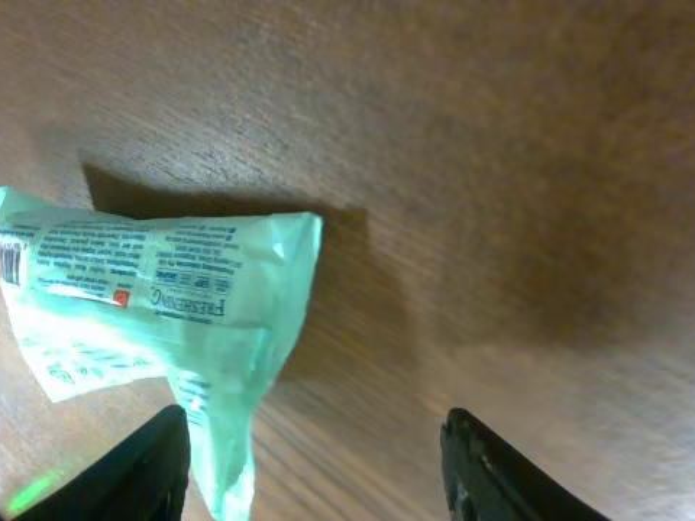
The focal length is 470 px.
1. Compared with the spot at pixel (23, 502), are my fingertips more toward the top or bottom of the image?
top
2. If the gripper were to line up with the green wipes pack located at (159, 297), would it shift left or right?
left
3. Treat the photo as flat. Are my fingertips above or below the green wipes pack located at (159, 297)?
below
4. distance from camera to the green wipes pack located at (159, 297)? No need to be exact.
about 5 in
